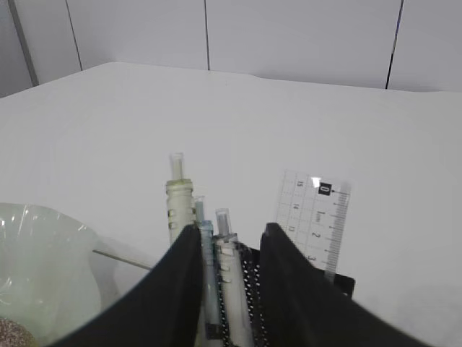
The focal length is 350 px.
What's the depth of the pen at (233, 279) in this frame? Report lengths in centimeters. 15.3 cm
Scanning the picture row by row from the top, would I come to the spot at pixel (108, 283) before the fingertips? no
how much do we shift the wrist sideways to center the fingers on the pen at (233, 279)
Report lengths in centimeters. 0.2 cm to the right
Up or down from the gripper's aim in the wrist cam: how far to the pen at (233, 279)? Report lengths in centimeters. 3.7 cm down
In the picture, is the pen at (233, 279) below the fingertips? yes
